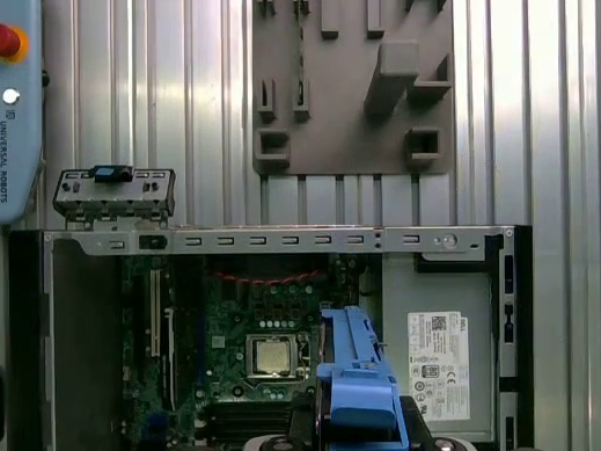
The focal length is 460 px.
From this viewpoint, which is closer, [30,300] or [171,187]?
[30,300]

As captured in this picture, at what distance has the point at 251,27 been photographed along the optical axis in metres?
0.487

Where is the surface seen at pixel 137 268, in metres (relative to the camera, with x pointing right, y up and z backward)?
(-0.166, -0.044, -0.476)

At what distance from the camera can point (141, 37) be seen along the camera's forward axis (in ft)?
1.627

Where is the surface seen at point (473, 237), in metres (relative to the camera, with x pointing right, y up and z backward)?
(0.117, -0.008, -0.303)

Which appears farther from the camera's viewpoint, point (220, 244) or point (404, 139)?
point (404, 139)

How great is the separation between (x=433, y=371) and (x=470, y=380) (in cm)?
2.7

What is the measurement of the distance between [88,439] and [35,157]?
0.268 metres

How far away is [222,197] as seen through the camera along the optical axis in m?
0.488

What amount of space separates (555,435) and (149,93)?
0.564 m

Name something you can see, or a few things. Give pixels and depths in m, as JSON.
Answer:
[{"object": "white sticker", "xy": [437, 351], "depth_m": 0.318}, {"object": "disk", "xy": [356, 391], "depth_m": 0.124}]

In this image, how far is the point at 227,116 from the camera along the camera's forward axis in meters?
0.489

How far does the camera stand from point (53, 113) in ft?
1.643

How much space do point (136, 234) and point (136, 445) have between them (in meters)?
0.271

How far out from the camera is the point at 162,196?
0.355 m

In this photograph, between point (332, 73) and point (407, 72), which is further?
point (332, 73)

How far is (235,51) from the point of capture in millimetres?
489

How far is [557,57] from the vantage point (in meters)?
0.470
